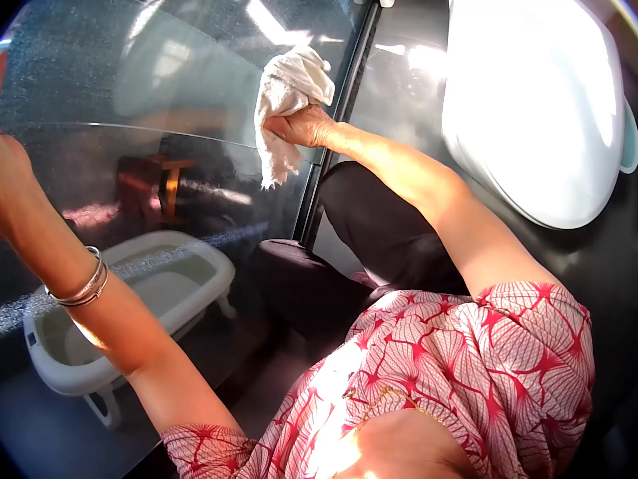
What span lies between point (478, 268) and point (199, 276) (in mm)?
899

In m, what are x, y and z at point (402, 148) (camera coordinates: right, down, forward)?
(0.112, -0.122, 0.301)

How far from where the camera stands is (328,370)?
0.720 feet

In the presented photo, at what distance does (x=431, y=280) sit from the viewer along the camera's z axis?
363 mm

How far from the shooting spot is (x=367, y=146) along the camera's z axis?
324 millimetres

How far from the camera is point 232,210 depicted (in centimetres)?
81.2

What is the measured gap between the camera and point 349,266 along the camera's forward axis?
2.488ft

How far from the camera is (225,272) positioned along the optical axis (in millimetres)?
735

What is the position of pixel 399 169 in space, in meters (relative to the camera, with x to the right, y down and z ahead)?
(0.106, -0.092, 0.301)

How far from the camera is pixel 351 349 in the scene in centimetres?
23.9

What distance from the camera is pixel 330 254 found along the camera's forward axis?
756 mm

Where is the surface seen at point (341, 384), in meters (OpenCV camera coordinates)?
(0.020, 0.135, 0.200)

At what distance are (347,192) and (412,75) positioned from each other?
473mm

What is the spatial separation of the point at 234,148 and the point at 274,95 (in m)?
0.129

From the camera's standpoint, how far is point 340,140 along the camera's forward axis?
0.344m
